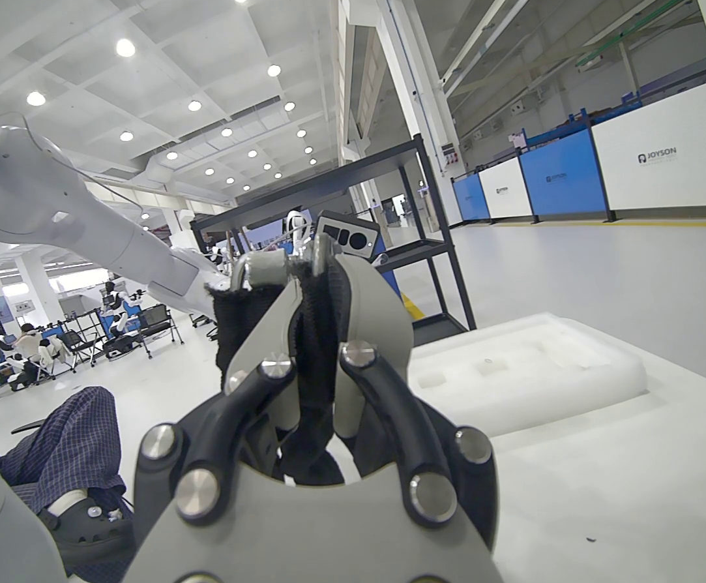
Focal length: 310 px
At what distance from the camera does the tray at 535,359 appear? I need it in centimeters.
It's about 46.9 cm away.
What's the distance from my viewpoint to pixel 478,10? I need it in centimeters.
It's 454.8 cm away.
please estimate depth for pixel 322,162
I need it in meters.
Estimated at 6.462 m.
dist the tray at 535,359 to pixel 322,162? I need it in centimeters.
About 668.2 cm.
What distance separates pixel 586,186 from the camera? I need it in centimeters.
About 378.9 cm.
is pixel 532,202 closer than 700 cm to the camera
yes
